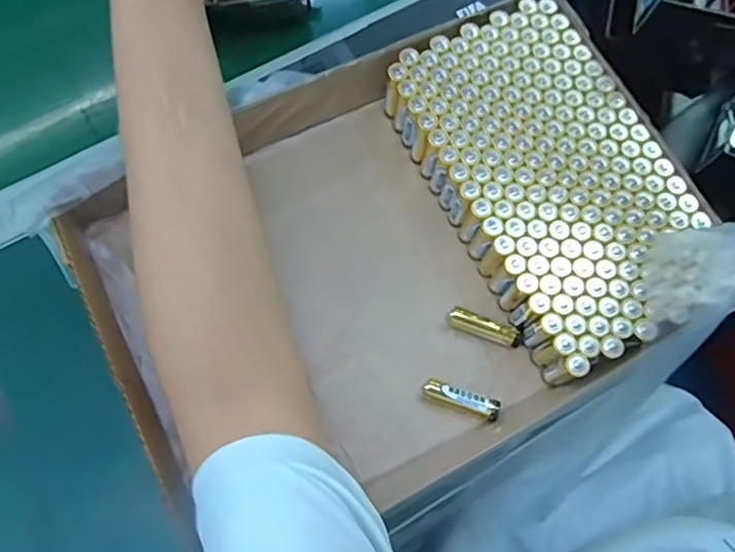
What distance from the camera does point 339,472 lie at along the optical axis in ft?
1.00

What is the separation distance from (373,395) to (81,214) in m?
0.23

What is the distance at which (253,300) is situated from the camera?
1.126 feet

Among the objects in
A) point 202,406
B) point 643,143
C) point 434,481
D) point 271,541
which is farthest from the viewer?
point 643,143

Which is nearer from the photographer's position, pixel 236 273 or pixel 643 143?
pixel 236 273

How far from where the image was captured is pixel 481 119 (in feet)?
1.35

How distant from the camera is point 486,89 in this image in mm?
416

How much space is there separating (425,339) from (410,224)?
0.270ft

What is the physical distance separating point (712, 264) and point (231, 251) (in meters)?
0.29

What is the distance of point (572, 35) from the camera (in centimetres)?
43.3

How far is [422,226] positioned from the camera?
0.43 m

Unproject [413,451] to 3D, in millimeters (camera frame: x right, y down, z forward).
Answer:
(29, 112, 383)

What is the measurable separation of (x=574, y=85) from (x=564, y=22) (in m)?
0.05

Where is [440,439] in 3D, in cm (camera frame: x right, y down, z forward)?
(4.7, 10.4, 38.5)

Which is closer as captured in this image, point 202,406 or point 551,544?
point 202,406

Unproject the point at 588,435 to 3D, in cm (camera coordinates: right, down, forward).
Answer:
(16.4, 11.9, 45.3)

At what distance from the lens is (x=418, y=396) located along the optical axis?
395 mm

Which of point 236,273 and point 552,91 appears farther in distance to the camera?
point 552,91

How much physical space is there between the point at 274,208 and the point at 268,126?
0.06 meters

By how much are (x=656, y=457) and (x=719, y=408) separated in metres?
0.72

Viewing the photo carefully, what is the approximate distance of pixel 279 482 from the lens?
0.27m

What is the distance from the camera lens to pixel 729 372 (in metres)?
1.06

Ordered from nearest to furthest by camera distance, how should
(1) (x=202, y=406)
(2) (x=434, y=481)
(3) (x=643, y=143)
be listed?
1. (1) (x=202, y=406)
2. (2) (x=434, y=481)
3. (3) (x=643, y=143)
